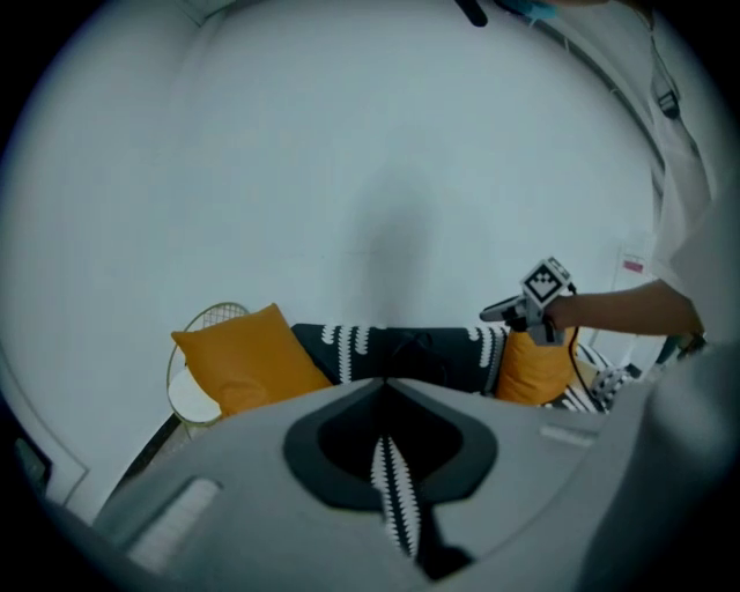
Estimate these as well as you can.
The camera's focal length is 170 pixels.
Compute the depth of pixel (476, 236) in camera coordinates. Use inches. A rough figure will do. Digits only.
26
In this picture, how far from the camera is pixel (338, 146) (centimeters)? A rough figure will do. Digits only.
55
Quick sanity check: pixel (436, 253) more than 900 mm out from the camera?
No
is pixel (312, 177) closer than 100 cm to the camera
Yes
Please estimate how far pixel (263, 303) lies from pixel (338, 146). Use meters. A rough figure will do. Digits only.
0.75
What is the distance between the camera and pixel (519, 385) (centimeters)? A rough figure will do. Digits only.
71
